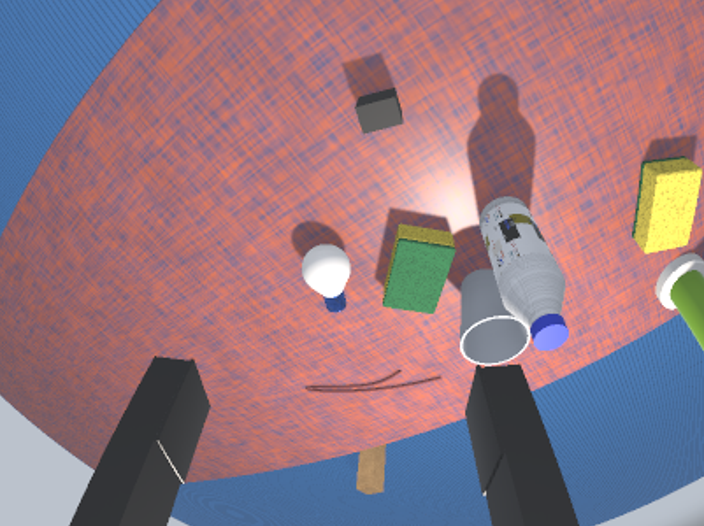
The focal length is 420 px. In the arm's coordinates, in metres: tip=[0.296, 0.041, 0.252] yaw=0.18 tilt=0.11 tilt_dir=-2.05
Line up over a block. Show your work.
Block: pixel (378, 111)
Spot straight below the gripper: (376, 119)
Offset right in the picture ≈ 0.000 m
Offset up in the picture ≈ 0.008 m
Picture right, in the arm's axes = (cos(yaw), sin(yaw)) = (cos(0.18), sin(0.18)) = (0.984, 0.179)
Picture up, in the arm's axes = (-sin(yaw), cos(yaw)) = (-0.179, 0.984)
Move = offset right × picture right + offset up × picture up = 0.000 × (0.984, 0.179) + 0.008 × (-0.179, 0.984) = (-0.001, 0.008) m
Goal = tip + move = (0.296, 0.041) + (-0.001, 0.008) = (0.295, 0.049) m
Distance to move = √((-0.001)² + 0.008²) = 0.008 m
Lined up before moving (within 0.02 m)? 0.008 < 0.02, so yes
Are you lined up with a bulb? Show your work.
Bulb: pixel (327, 274)
Spot straight below the gripper: (376, 119)
Offset right in the picture ≈ -0.052 m
Offset up in the picture ≈ -0.170 m
Picture right, in the arm's axes = (cos(yaw), sin(yaw)) = (cos(0.18), sin(0.18)) = (0.984, 0.179)
Picture up, in the arm's axes = (-sin(yaw), cos(yaw)) = (-0.179, 0.984)
Move = offset right × picture right + offset up × picture up = -0.052 × (0.984, 0.179) + (-0.170) × (-0.179, 0.984) = (-0.021, -0.177) m
Goal = tip + move = (0.296, 0.041) + (-0.021, -0.177) = (0.275, -0.136) m
Distance to move = √((-0.021)² + (-0.177)²) = 0.178 m
Lined up (within 0.02 m)? 0.178 ≥ 0.02, so no
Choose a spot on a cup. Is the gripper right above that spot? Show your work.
Cup: pixel (492, 334)
Spot straight below the gripper: (376, 119)
Offset right in the picture ≈ 0.144 m
Offset up in the picture ≈ -0.253 m
Picture right, in the arm's axes = (cos(yaw), sin(yaw)) = (cos(0.18), sin(0.18)) = (0.984, 0.179)
Picture up, in the arm's axes = (-sin(yaw), cos(yaw)) = (-0.179, 0.984)
Move = offset right × picture right + offset up × picture up = 0.144 × (0.984, 0.179) + (-0.253) × (-0.179, 0.984) = (0.187, -0.223) m
Goal = tip + move = (0.296, 0.041) + (0.187, -0.223) = (0.483, -0.182) m
Distance to move = √(0.187² + (-0.223)²) = 0.291 m
Lined up (within 0.02 m)? 0.291 ≥ 0.02, so no
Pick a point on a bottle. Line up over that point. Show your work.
Bottle: pixel (525, 270)
Spot straight below the gripper: (376, 119)
Offset right in the picture ≈ 0.131 m
Offset up in the picture ≈ -0.099 m
Picture right, in the arm's axes = (cos(yaw), sin(yaw)) = (cos(0.18), sin(0.18)) = (0.984, 0.179)
Picture up, in the arm's axes = (-sin(yaw), cos(yaw)) = (-0.179, 0.984)
Move = offset right × picture right + offset up × picture up = 0.131 × (0.984, 0.179) + (-0.099) × (-0.179, 0.984) = (0.147, -0.074) m
Goal = tip + move = (0.296, 0.041) + (0.147, -0.074) = (0.443, -0.033) m
Distance to move = √(0.147² + (-0.074)²) = 0.165 m
Lined up before moving (within 0.02 m)? 0.165 ≥ 0.02, so no
